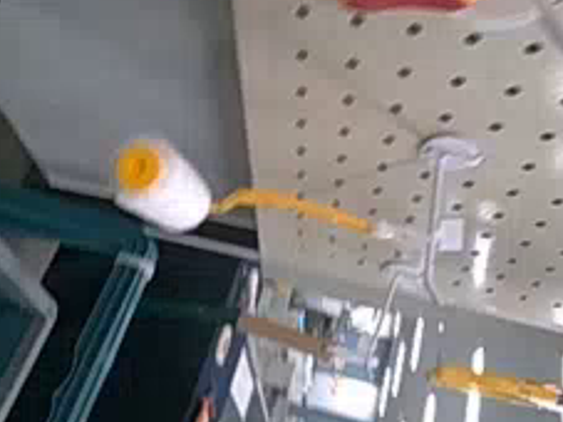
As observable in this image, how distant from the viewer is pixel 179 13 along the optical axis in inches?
13.53

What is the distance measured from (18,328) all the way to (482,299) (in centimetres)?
39.3

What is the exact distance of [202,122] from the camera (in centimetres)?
43.4

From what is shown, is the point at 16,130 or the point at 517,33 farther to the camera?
the point at 16,130

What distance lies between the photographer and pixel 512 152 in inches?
12.91

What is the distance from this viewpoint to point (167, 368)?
1.550 metres

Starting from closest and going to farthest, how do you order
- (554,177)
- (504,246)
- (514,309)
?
1. (554,177)
2. (504,246)
3. (514,309)

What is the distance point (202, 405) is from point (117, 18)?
1386 mm

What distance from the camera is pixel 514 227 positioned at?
392mm

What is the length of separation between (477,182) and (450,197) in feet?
0.084

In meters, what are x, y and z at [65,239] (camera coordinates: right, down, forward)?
(-0.100, 0.013, 0.247)

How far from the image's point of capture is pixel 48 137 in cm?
51.2

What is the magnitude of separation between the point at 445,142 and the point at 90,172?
1.222 ft

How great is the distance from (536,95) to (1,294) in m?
0.368

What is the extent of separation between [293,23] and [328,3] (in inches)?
0.96

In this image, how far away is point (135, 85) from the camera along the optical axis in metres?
0.416

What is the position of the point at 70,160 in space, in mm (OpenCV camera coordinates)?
(-213, -51, 541)

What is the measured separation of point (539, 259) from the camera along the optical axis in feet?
1.373

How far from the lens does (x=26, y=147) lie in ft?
1.809

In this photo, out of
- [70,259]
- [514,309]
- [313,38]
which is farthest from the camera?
[70,259]

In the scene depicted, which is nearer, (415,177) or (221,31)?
(221,31)

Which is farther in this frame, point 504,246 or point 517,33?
point 504,246

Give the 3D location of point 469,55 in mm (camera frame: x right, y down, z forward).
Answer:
(96, -79, 279)
